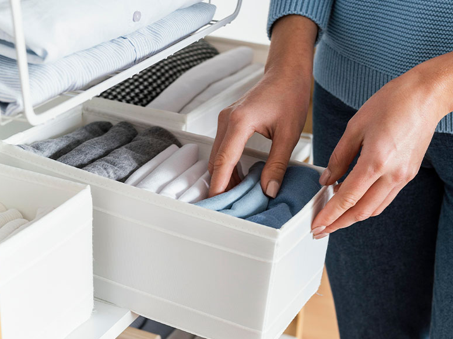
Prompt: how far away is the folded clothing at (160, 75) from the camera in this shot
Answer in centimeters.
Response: 125 centimetres

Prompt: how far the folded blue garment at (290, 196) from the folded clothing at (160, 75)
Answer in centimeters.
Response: 41 centimetres

